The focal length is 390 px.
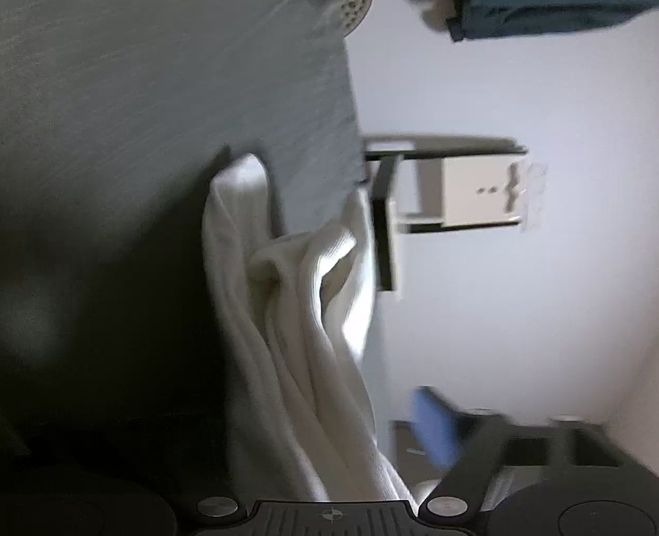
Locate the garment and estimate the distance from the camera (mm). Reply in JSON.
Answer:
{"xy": [291, 335], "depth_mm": 116}

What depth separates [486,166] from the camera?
1389 mm

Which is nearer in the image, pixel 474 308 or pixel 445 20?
pixel 445 20

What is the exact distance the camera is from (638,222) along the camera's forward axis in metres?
1.40

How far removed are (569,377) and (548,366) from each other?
0.704ft

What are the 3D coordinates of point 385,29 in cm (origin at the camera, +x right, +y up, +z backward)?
(19.8, 87.3, -122.6)

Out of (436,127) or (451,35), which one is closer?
(451,35)

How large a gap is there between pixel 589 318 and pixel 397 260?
1.30 m

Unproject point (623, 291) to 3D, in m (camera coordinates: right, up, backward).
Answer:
(1.540, -0.090, -1.633)

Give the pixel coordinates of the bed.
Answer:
[123, 94]

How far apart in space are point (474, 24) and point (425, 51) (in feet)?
0.85

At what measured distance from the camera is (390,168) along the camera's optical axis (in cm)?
127.2

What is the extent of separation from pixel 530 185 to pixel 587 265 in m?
0.54

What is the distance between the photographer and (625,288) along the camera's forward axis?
1617 millimetres

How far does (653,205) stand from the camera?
4.348 ft

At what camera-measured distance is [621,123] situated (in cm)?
116.9

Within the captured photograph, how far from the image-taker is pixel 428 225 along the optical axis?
1615 mm

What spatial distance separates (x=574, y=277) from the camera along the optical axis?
5.443ft

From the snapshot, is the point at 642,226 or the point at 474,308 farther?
the point at 474,308
